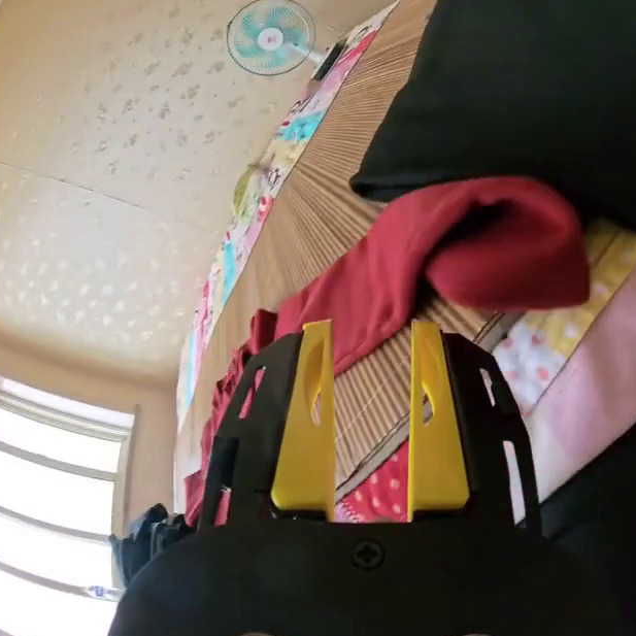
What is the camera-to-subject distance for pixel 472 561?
3.6 cm

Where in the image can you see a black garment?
[543, 64]

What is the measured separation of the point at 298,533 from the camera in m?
0.046

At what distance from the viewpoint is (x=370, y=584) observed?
3.6 centimetres

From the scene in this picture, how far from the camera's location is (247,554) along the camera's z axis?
0.044 metres

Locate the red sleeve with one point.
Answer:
(480, 250)

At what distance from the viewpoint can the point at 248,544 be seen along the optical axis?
45 millimetres

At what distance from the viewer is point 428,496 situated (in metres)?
0.055

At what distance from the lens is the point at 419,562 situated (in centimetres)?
3.8

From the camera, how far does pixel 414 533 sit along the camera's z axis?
0.141 ft
